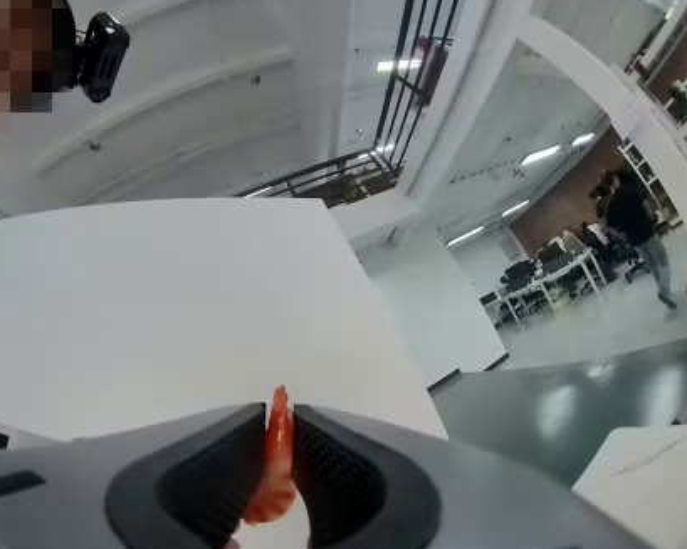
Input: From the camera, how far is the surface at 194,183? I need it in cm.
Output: About 512.1 centimetres
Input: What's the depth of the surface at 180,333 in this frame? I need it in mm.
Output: About 974 millimetres
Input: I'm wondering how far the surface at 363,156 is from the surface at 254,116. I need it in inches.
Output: About 99.7 inches
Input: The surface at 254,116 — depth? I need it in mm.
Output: About 4700 millimetres
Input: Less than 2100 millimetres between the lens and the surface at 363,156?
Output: Nope
